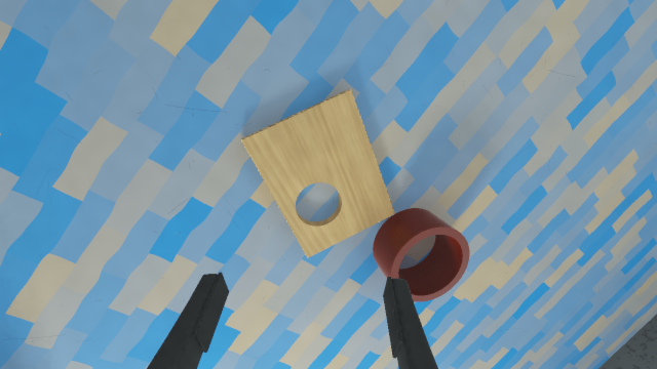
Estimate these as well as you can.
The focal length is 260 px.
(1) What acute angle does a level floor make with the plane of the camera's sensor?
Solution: Approx. 23 degrees
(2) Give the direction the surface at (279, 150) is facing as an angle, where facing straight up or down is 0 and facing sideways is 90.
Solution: Approx. 0 degrees
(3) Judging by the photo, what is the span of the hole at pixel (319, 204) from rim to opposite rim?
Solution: Approx. 5 cm
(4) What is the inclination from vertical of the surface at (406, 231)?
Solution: Approx. 0 degrees
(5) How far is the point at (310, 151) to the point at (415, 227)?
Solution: Approx. 13 cm
